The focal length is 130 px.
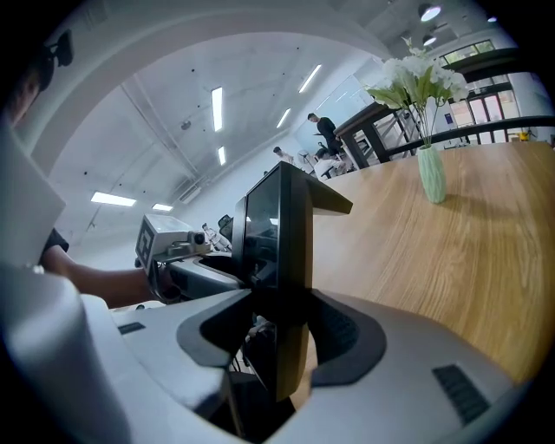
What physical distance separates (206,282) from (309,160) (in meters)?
6.56

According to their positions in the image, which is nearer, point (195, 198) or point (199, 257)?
point (199, 257)

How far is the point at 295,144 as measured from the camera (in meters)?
5.64

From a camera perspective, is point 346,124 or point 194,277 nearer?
point 194,277

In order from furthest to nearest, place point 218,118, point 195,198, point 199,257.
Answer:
point 195,198, point 218,118, point 199,257

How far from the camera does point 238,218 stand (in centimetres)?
13.8

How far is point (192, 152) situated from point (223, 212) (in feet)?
7.99

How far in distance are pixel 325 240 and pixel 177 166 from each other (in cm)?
463.8

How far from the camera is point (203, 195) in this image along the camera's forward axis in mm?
4799

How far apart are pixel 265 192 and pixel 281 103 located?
19.335ft

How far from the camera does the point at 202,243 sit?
197 mm

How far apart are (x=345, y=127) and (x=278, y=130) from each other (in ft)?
20.19

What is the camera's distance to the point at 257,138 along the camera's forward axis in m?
4.99

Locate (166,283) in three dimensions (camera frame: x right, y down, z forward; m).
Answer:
(-0.144, 0.074, 0.129)

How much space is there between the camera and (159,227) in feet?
0.48

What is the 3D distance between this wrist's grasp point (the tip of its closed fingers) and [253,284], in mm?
16

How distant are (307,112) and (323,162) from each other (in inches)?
162.23

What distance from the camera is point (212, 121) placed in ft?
9.04

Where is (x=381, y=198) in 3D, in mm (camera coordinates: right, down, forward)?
(318, -85, 344)

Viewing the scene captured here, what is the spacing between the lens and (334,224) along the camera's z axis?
0.43 metres

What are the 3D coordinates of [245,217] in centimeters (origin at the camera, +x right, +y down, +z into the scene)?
(-3.4, -0.8, 12.8)

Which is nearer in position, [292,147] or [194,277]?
[194,277]

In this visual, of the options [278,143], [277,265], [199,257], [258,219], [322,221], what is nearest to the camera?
[277,265]

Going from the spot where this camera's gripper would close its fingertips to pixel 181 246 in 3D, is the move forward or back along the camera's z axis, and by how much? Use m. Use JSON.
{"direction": "forward", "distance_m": 0.053}

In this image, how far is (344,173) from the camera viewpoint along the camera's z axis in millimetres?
2168

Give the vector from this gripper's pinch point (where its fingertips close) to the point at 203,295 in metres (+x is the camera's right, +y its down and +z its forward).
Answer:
(-0.072, 0.019, 0.009)

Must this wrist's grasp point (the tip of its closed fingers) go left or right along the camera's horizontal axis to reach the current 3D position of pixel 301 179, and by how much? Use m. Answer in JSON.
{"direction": "right", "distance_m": 0.024}
